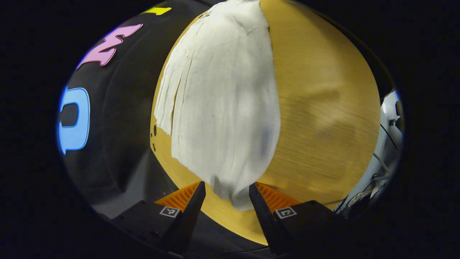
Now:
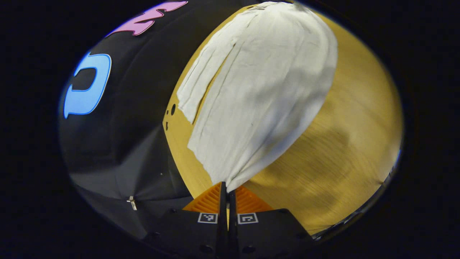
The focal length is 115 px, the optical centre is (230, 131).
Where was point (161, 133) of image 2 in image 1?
[152, 155]
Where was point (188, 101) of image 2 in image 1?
[164, 117]
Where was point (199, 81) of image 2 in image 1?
[168, 97]
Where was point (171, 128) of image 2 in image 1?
[158, 148]
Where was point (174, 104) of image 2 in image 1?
[154, 125]
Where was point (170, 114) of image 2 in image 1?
[154, 135]
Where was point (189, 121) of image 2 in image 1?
[168, 133]
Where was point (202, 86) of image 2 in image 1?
[171, 101]
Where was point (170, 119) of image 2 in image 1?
[155, 140]
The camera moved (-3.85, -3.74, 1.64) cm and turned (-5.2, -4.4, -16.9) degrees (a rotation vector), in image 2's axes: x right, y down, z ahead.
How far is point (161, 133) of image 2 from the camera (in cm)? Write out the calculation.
Same point in image 1: (152, 155)
Lens distortion: too large to triangulate
Estimated depth ≈ 59.0 cm
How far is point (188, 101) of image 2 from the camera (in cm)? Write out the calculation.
Same point in image 1: (164, 117)
Lens distortion: too large to triangulate
Estimated depth ≈ 34.1 cm
